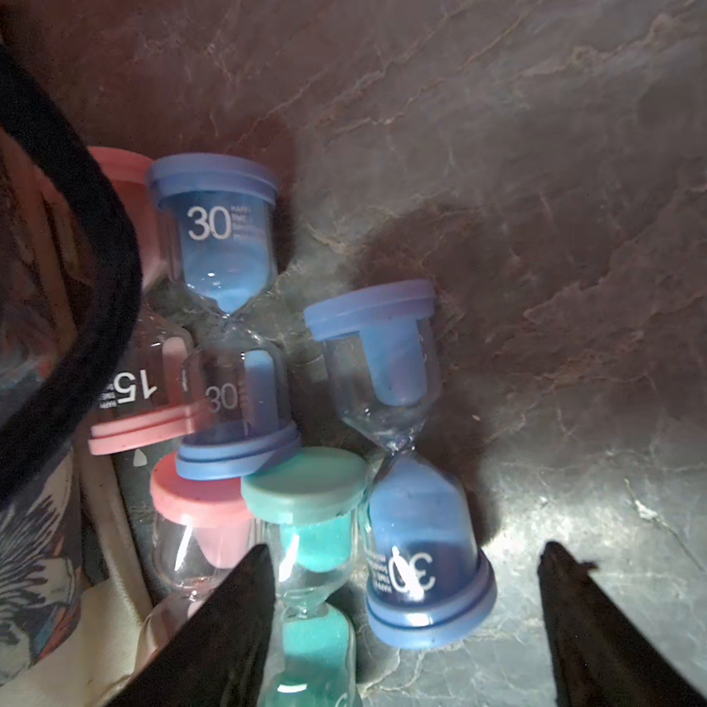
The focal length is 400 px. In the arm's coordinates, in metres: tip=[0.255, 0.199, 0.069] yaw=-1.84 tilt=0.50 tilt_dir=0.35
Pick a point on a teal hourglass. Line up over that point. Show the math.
Teal hourglass: pixel (313, 527)
Spot straight below the gripper: (435, 511)
Gap right in the image ~ -0.040 m
Gap up in the image ~ -0.008 m
Image right, in the arm's axes = (cos(yaw), sin(yaw)) = (cos(-1.84), sin(-1.84)) = (-0.266, -0.964)
Image up, in the arm's axes = (-sin(yaw), cos(yaw)) = (0.964, -0.266)
Move = gap right * image right + gap up * image up = -0.040 * (-0.266, -0.964) + (-0.008) * (0.964, -0.266) = (0.003, 0.041) m
New position = tip + move = (0.255, 0.199) + (0.003, 0.041) = (0.258, 0.240) m
Length of the move = sqrt(0.003**2 + 0.041**2) = 0.041 m
Already lined up (within 0.02 m)? 0.041 >= 0.02, so no
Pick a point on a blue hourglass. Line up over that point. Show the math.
Blue hourglass: pixel (409, 490)
Spot straight below the gripper: (435, 511)
Gap right in the image ~ -0.009 m
Gap up in the image ~ 0.006 m
Image right, in the arm's axes = (cos(yaw), sin(yaw)) = (cos(-1.84), sin(-1.84)) = (-0.266, -0.964)
Image up, in the arm's axes = (-sin(yaw), cos(yaw)) = (0.964, -0.266)
Move = gap right * image right + gap up * image up = -0.009 * (-0.266, -0.964) + 0.006 * (0.964, -0.266) = (0.008, 0.007) m
New position = tip + move = (0.255, 0.199) + (0.008, 0.007) = (0.263, 0.206) m
Length of the move = sqrt(0.008**2 + 0.007**2) = 0.011 m
Already lined up (within 0.02 m)? 0.011 < 0.02, so yes
